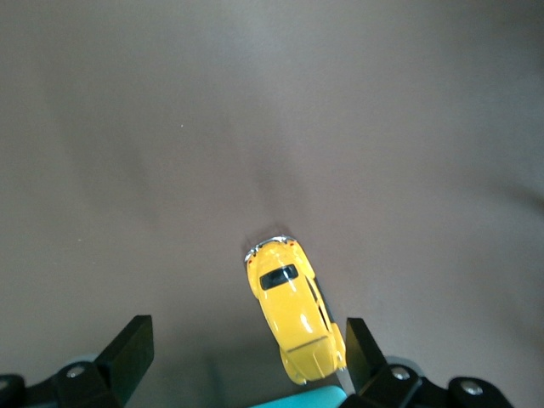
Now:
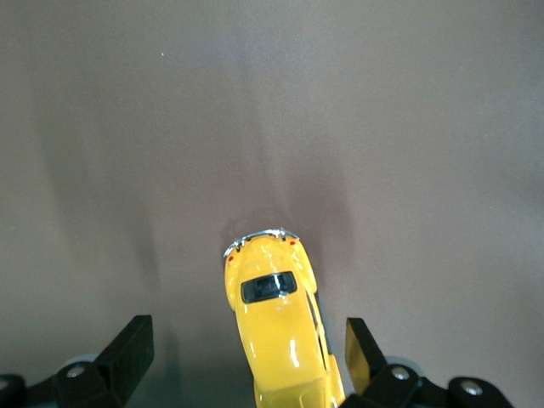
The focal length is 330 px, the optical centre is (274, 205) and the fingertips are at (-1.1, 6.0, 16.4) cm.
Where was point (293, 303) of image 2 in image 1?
[297, 285]
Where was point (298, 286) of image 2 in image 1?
[299, 273]
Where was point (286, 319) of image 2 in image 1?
[294, 297]
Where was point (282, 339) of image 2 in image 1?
[294, 312]
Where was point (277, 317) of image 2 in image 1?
[288, 297]
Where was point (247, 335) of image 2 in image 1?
[269, 314]
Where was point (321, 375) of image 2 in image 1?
[326, 334]
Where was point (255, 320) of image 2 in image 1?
[273, 301]
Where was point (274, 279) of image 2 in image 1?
[282, 271]
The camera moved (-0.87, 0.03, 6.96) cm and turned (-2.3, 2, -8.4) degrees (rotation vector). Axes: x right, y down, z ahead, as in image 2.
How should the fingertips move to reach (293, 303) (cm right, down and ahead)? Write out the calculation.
Match in image 1: (297, 285)
Lens distortion: small
Corrected for the turn = (297, 285) rotated by (2.3, -2, 8.4) degrees = (274, 273)
Disparity in y = 273 − 303 = -30 px
Pixels from centre = 273 − 205 = 68 px
Depth = (focal length × move down − pixels from centre × move ahead) ÷ disparity = (330 × 0.03 − 68 × 6.96) ÷ (-30) = (9.9 − 473.28) ÷ (-30) = -463.38 ÷ (-30) = 15.4 cm
Right of the camera = (x − centre x) × depth ÷ focal length = (293 − 274) × 15.4 ÷ 330 = 0.9 cm
Down from the camera = (y − centre y) × depth ÷ focal length = (303 − 205) × 15.4 ÷ 330 = 4.6 cm
Offset = (right, down, depth) − fingertips = (0.9, 4.6, 15.4) − (-1.1, 6.0, 16.4) = (2.0, -1.4, -1.0) cm
Between the fingers? maybe
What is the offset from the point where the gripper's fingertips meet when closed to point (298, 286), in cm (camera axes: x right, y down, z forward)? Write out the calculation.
Match in image 1: (299, 273)
Lens distortion: small
Corrected for the turn = (299, 273) rotated by (2.3, -2, 8.4) degrees = (278, 261)
Disparity in y = 261 − 286 = -25 px
Pixels from centre = 261 − 205 = 56 px
Depth = (focal length × move down − pixels from centre × move ahead) ÷ disparity = (330 × 0.03 − 56 × 6.96) ÷ (-25) = (9.9 − 389.76) ÷ (-25) = -379.86 ÷ (-25) = 15.2 cm
Right of the camera = (x − centre x) × depth ÷ focal length = (298 − 274) × 15.2 ÷ 330 = 1.1 cm
Down from the camera = (y − centre y) × depth ÷ focal length = (286 − 205) × 15.2 ÷ 330 = 3.7 cm
Offset = (right, down, depth) − fingertips = (1.1, 3.7, 15.2) − (-1.1, 6.0, 16.4) = (2.2, -2.3, -1.2) cm
Between the fingers? no
